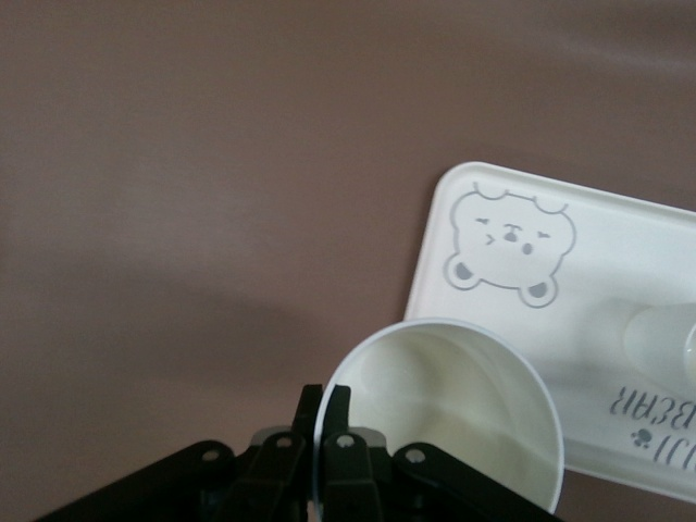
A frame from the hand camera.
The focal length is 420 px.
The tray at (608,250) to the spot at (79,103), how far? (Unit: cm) 47.2
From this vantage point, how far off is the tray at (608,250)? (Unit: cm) 34.3
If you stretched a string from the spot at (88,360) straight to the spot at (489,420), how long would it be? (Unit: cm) 33.9
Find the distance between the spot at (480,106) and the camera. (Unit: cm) 35.6
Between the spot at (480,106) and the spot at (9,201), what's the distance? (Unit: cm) 42.0
